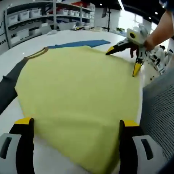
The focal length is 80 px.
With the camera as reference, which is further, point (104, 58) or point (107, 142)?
point (104, 58)

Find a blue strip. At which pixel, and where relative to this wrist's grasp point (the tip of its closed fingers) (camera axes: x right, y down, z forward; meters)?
(79, 44), offset (-0.017, -0.286, 0.257)

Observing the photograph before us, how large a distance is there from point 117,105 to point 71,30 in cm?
136.6

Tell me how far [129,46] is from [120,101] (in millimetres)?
254

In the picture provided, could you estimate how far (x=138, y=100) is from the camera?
159 millimetres

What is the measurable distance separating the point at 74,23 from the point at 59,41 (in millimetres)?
3231

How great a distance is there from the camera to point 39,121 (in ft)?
0.338

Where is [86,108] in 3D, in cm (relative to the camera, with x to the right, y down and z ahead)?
(0.0, 3.8, 13.4)

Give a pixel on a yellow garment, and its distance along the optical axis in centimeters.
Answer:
(76, 105), 13.6 centimeters

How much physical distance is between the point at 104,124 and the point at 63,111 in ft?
0.239

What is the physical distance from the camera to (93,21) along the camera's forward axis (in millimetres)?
3567

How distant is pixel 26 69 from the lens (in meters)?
0.191

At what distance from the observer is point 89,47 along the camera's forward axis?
1.066 ft

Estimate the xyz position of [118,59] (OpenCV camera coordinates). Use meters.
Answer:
(0.135, -0.117, 0.296)

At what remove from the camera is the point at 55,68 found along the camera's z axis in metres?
0.207

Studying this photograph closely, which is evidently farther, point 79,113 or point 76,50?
point 76,50

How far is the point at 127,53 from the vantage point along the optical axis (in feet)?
1.258

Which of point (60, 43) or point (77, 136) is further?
point (60, 43)

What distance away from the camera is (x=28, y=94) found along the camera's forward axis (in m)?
0.134
